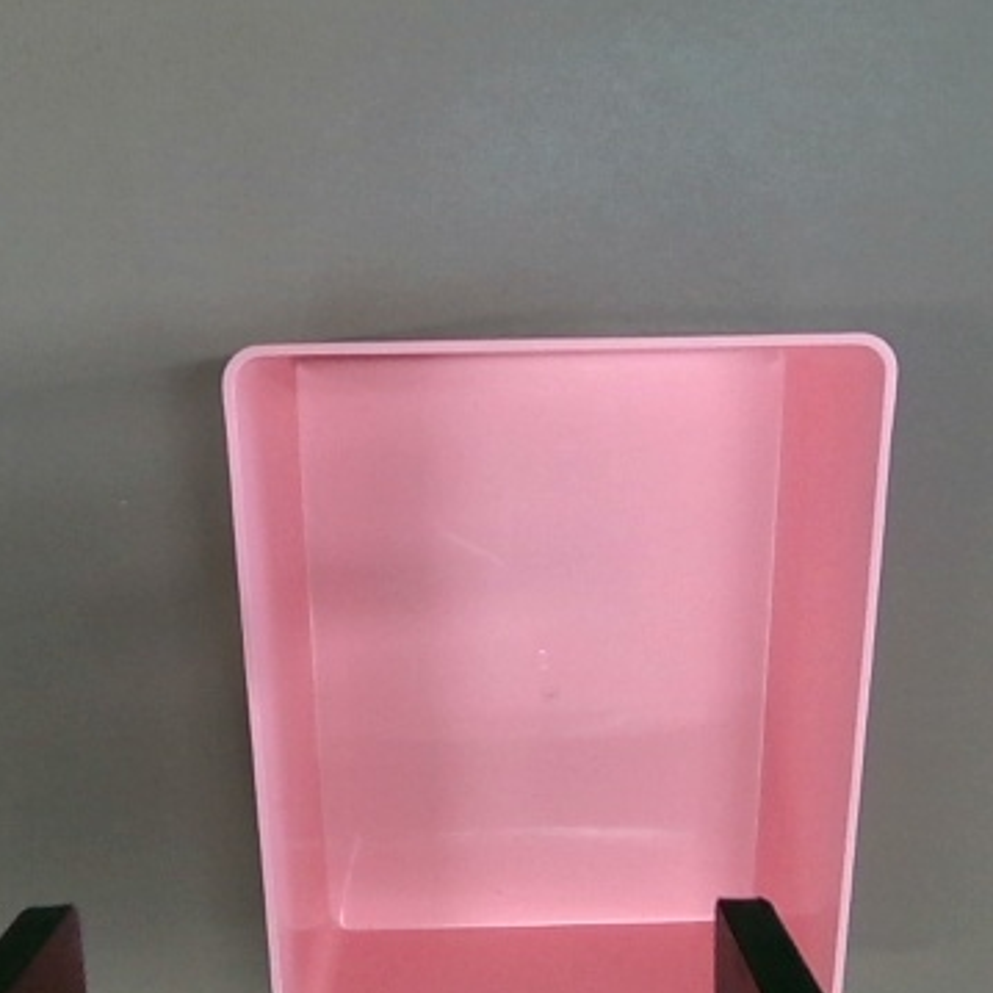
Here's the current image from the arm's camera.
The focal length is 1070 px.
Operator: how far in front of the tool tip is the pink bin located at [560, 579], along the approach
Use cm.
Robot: about 34 centimetres
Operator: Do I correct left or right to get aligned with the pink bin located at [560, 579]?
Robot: right
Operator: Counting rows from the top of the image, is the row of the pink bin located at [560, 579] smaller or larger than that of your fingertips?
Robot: smaller
